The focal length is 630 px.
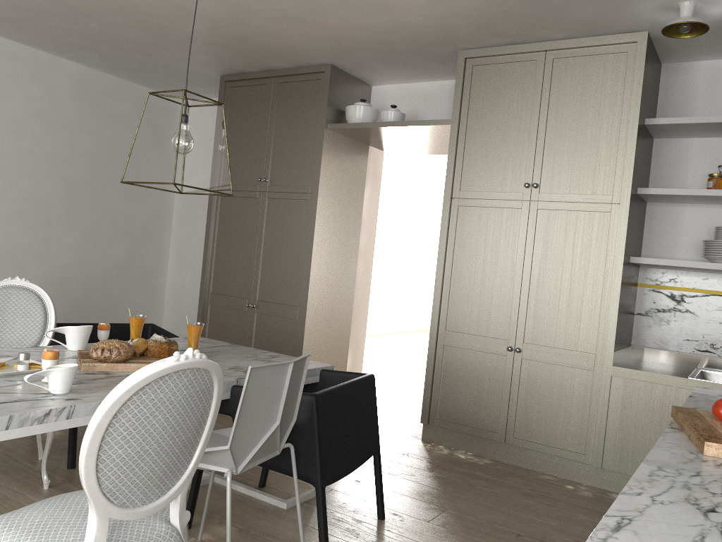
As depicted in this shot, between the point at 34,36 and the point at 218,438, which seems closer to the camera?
the point at 218,438

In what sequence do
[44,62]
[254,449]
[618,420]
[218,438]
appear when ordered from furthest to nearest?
1. [44,62]
2. [618,420]
3. [218,438]
4. [254,449]

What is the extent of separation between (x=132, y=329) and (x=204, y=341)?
0.59m

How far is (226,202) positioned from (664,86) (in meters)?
3.06

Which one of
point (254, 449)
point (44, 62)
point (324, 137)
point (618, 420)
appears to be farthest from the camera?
point (44, 62)

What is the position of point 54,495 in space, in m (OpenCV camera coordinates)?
(-1.23, 0.90, 2.51)

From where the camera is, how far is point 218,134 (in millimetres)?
2533

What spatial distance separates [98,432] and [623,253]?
108 inches

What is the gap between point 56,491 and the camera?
2547 mm

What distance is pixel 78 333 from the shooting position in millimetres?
2505

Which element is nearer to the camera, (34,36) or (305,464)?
(305,464)

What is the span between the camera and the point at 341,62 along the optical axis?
4219mm

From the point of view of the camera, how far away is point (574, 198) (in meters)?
3.38

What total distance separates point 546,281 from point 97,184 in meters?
3.71

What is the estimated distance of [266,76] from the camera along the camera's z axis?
4571 mm

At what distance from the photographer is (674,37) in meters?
2.95

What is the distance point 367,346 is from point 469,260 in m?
4.27

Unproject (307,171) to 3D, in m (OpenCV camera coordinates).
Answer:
(-0.37, -0.70, 4.37)

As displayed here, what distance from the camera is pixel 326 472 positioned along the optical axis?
7.04 feet

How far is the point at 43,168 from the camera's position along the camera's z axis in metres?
4.76

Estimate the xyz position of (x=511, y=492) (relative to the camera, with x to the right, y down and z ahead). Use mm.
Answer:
(740, 1087, 3075)

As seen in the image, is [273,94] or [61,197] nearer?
[273,94]

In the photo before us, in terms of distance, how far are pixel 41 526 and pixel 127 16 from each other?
10.5ft
